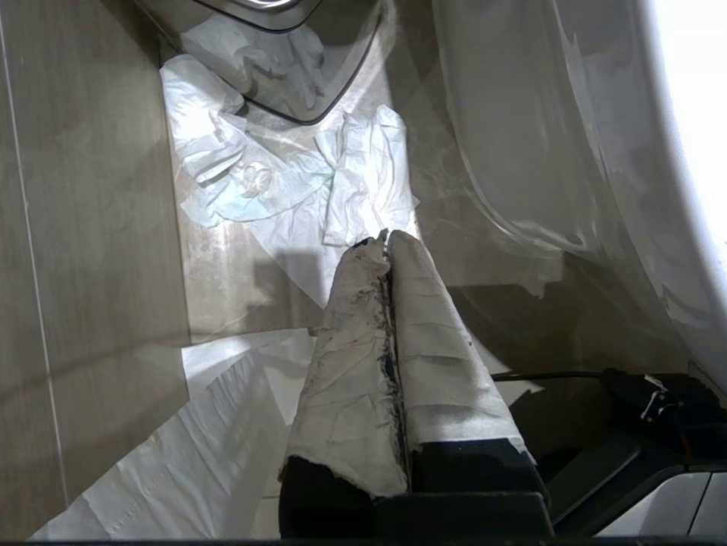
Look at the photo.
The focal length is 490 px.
The surface at <459, 67> and the surface at <223, 324> are 15.9 inches apart.
The surface at <459, 67> appears at a camera distance of 22.0 inches.
Looking through the camera, the surface at <223, 324> is about 23.6 inches away.
The surface at <305, 258> appears at a camera distance of 23.4 inches.
Measured from the camera, the farther of the surface at <36, 478> and the surface at <157, 300> is the surface at <157, 300>.
The actual distance between the surface at <36, 478> and the surface at <305, 258> is close to 13.9 inches.
Judging by eye, the surface at <282, 180> is 22.6 inches from the camera.
